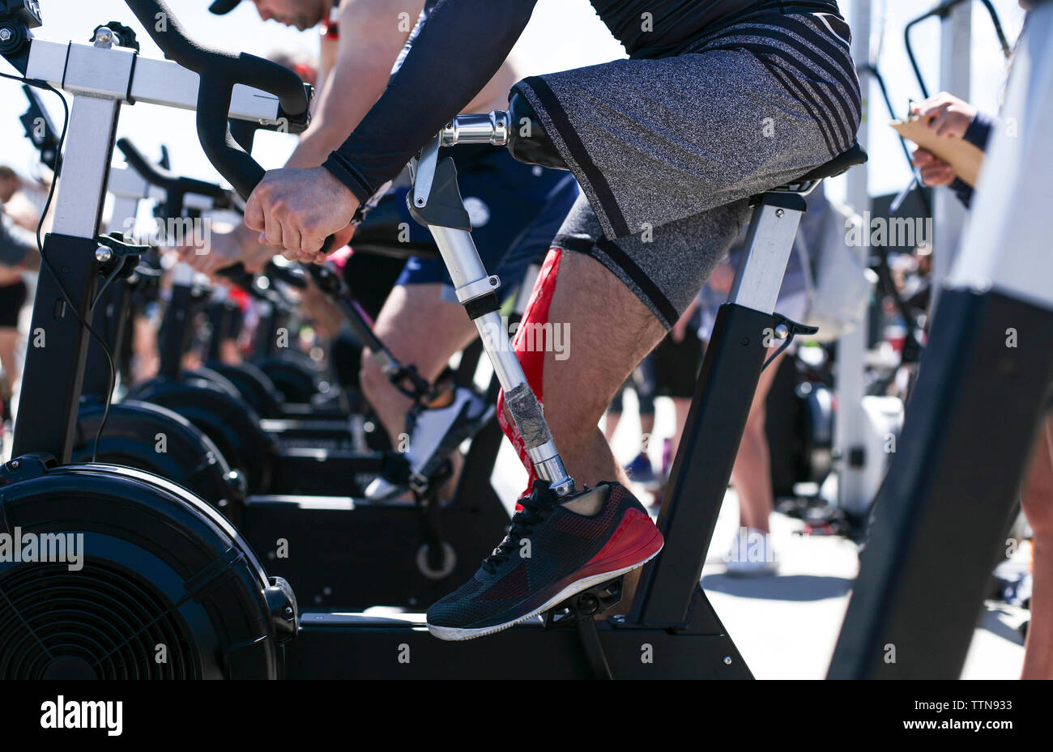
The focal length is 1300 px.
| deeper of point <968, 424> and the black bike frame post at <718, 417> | the black bike frame post at <718, 417> |
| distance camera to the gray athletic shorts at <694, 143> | 1.75 m |
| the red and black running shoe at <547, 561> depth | 1.75 m |
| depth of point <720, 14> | 1.87 m |
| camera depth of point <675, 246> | 1.90 m |
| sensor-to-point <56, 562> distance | 1.74 m |
